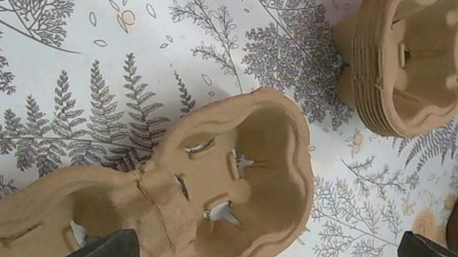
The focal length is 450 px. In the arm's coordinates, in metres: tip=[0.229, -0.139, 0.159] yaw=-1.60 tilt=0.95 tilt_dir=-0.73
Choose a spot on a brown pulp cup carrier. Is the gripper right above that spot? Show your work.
Brown pulp cup carrier: at (432, 46)
Going straight down, the gripper lands at: (132, 192)
Error right in the image ≈ 0.238 m
Error up in the image ≈ 0.085 m
Image right, in the arm's axes = (cos(yaw), sin(yaw)) = (cos(-1.60), sin(-1.60)) = (-0.029, -1.000)
Image up, in the arm's axes = (-sin(yaw), cos(yaw)) = (1.000, -0.029)
Move = error right * image right + error up * image up = 0.238 * (-0.029, -1.000) + 0.085 * (1.000, -0.029) = (0.078, -0.240) m
New position = tip + move = (0.229, -0.139) + (0.078, -0.240) = (0.307, -0.379) m
Length of the move = sqrt(0.078^2 + (-0.240)^2) = 0.252 m
Lined up (within 0.02 m)? 0.252 >= 0.02, so no
